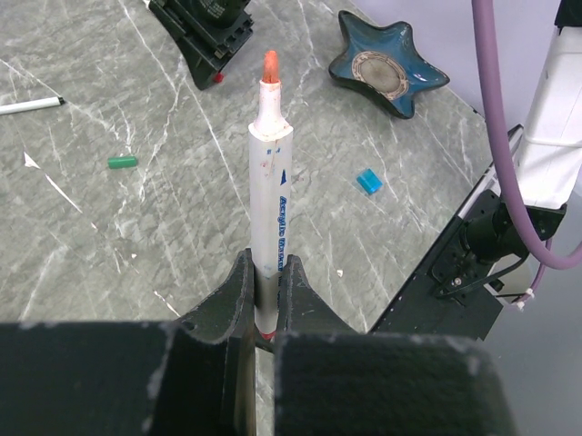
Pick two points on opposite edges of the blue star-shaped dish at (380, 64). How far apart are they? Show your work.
Real size ≈ 17.3 cm
Edge pixels: (343, 36), (434, 88)
Size in pixels = sqrt((434 - 343)^2 + (88 - 36)^2) = 105 px
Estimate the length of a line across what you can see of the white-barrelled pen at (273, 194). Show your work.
Real size ≈ 1.2 cm
Edge pixels: (250, 195), (290, 194)
Size in pixels = sqrt((290 - 250)^2 + (195 - 194)^2) = 40 px
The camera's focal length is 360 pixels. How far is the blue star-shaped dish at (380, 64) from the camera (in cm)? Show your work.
Depth = focal length * real size / size in pixels = 360 * 17.3 / 105 = 59.3 cm
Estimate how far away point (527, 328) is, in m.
0.492
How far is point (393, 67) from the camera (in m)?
0.613
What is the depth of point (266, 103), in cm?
9.1
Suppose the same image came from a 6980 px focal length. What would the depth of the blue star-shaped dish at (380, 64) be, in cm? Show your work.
Depth = focal length * real size / size in pixels = 6980 * 17.3 / 105 = 1150.0 cm
